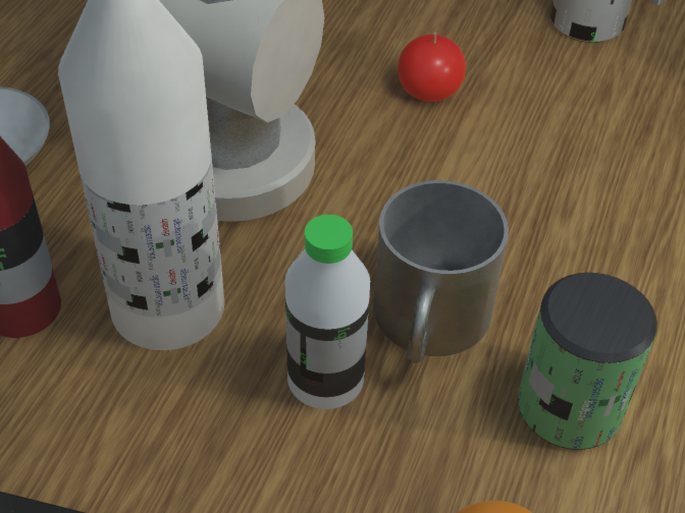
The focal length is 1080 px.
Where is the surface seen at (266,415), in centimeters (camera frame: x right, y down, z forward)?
(-5.4, 11.3, 76.9)

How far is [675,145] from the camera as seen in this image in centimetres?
97.0

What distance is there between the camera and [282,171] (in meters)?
0.886

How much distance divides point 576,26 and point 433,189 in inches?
13.58

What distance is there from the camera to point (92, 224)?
73.6cm

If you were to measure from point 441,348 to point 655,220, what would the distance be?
0.237 meters

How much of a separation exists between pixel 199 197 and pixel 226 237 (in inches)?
6.71

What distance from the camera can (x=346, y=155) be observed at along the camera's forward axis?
95.1cm

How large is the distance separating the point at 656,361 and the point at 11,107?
1.925ft

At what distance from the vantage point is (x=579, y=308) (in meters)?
0.699

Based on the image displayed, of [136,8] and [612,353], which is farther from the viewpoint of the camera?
[612,353]

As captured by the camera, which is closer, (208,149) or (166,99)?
(166,99)

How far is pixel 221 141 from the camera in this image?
0.863m

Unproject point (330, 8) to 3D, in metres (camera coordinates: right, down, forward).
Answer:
(-0.012, -0.251, 1.096)

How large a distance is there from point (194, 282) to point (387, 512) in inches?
8.17

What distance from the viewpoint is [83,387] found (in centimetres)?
78.1

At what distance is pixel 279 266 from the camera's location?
0.863m

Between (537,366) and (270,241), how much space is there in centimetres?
26.1

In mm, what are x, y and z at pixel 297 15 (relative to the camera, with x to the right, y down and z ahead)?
(-34, -178, 800)

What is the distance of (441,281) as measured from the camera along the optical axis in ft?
2.439
